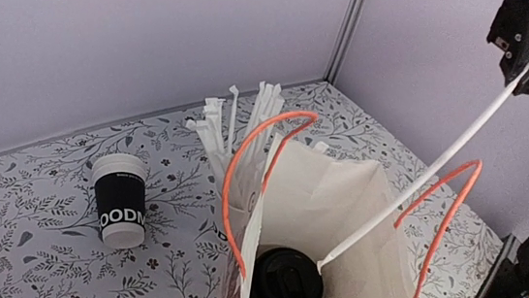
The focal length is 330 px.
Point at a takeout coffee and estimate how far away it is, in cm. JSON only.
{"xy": [120, 175], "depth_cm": 46.7}
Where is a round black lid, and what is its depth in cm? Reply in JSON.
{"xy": [288, 287], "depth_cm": 33.3}
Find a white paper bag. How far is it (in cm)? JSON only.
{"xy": [318, 197], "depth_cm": 32.4}
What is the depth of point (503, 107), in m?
0.596
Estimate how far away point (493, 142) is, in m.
0.636
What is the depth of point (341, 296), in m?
0.306
